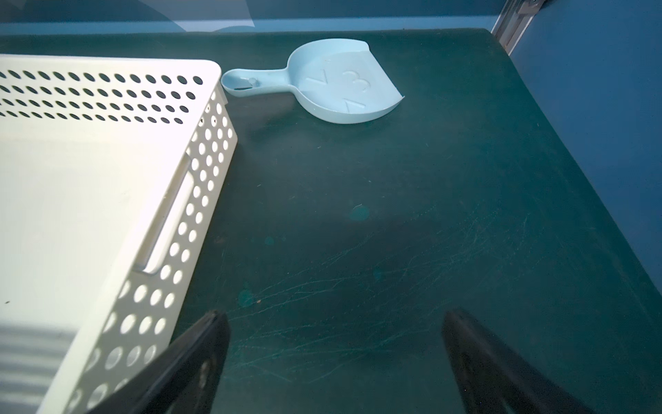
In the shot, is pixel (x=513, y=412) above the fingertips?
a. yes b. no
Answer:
b
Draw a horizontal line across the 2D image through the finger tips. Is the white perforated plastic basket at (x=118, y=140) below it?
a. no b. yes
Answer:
a
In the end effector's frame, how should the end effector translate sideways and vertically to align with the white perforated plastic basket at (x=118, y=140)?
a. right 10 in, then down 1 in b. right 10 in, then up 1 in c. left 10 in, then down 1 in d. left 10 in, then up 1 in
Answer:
d
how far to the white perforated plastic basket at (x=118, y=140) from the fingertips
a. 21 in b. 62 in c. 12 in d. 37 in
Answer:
c
